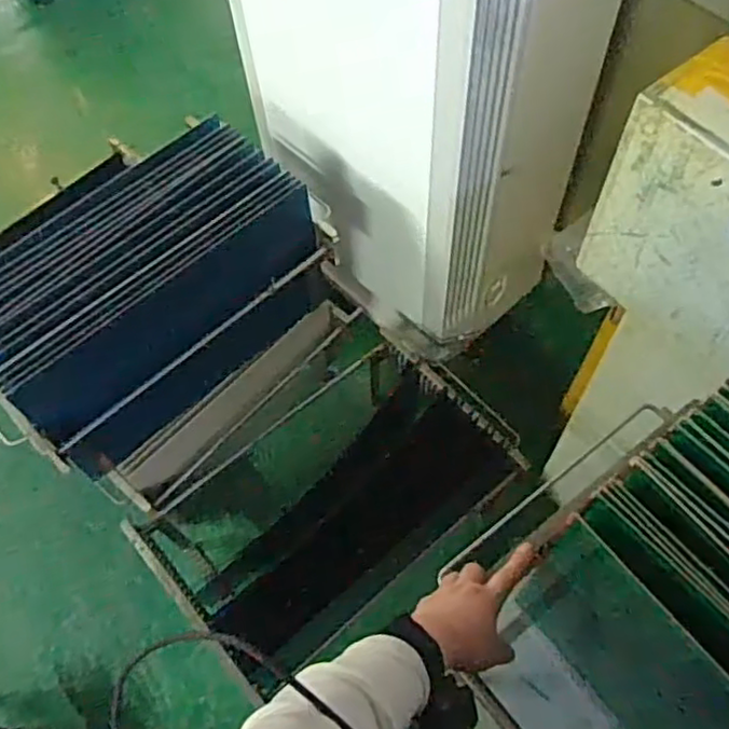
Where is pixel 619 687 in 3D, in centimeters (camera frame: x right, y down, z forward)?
(33.6, 42.6, 94.0)

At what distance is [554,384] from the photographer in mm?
1708

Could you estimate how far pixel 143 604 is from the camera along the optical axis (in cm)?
158.4

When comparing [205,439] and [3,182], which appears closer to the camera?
[205,439]

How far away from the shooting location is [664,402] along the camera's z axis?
0.891m

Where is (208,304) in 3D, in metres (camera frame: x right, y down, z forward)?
(-0.274, -0.105, 1.252)

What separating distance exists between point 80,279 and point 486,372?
100.8 centimetres

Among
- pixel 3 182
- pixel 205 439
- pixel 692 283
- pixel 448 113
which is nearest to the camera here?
pixel 692 283

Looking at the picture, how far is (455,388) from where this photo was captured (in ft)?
4.893

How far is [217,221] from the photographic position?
1.241 metres

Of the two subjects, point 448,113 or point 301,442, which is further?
point 301,442

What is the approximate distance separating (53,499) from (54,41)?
1563mm

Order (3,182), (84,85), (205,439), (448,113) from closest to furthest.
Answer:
(448,113)
(205,439)
(3,182)
(84,85)

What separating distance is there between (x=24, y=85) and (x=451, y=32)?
1847 mm

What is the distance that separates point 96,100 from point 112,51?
0.269 m

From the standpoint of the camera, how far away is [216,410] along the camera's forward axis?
1484mm

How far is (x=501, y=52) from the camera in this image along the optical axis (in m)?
0.977

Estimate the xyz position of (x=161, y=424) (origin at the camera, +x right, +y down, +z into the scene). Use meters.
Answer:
(-0.410, 0.121, 1.439)

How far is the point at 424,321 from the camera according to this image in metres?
1.583

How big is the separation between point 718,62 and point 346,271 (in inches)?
42.04

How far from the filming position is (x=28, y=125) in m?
2.172

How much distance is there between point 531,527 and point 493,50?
0.631 m

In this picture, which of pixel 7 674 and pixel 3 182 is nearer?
pixel 7 674
